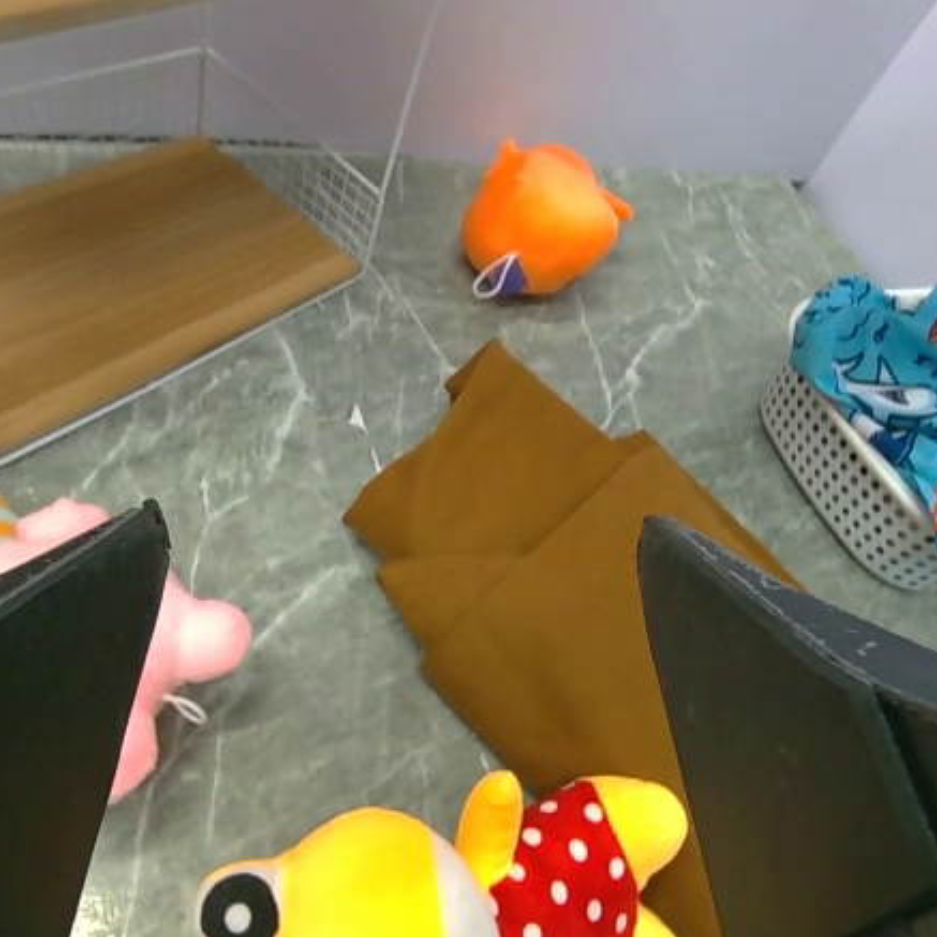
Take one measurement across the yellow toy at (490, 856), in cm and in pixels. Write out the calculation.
True span ~ 17.1 cm
Edge pixels: (279, 856), (674, 856)
Span in the image = 674 - 279 = 395 px
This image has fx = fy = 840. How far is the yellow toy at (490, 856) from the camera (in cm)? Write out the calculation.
Depth = focal length * true span / span in the image = 840 * 17.1 / 395 = 36.4 cm
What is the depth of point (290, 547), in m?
0.483
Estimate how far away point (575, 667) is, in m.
0.423
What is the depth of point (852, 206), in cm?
92.3
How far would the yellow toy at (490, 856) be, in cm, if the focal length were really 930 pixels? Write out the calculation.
Depth = focal length * true span / span in the image = 930 * 17.1 / 395 = 40.3 cm
